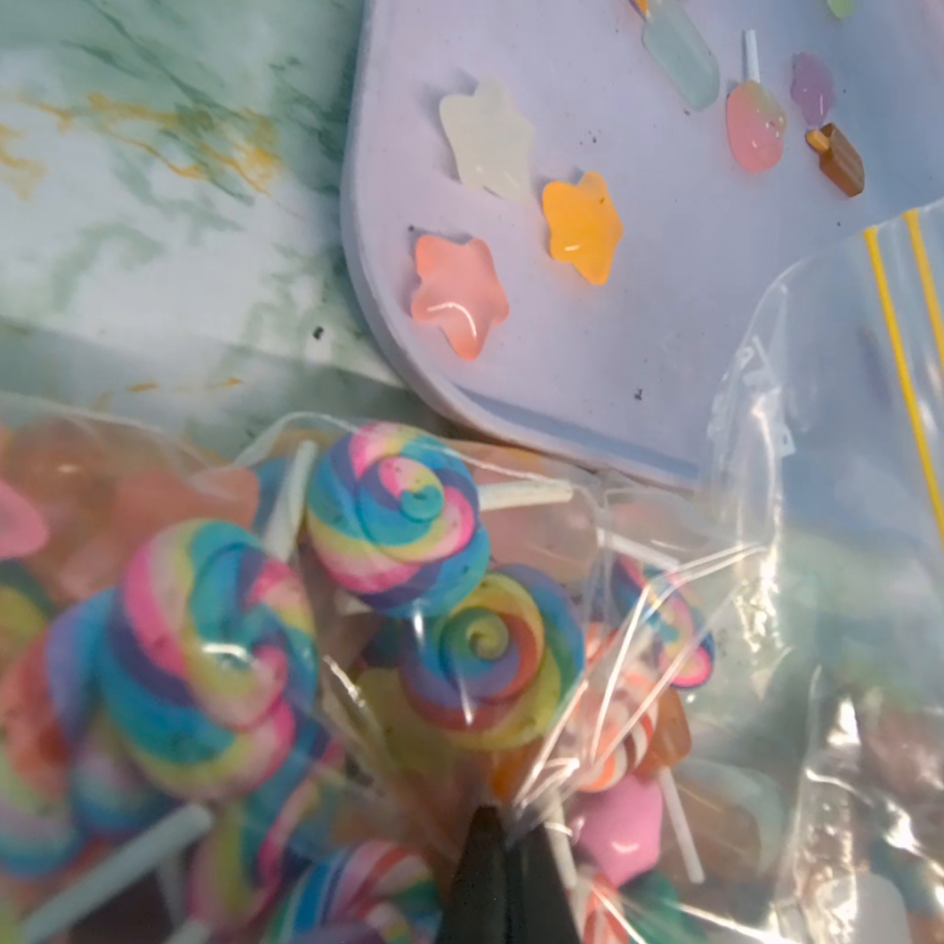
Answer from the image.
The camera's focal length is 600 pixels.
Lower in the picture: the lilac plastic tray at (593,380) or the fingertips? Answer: In the picture, the fingertips appear lower than the lilac plastic tray at (593,380).
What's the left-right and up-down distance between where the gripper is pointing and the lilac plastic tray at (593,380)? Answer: Move 2 cm to the right and 5 cm up.
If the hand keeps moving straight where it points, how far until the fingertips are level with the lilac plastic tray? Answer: Around 7 cm forward.
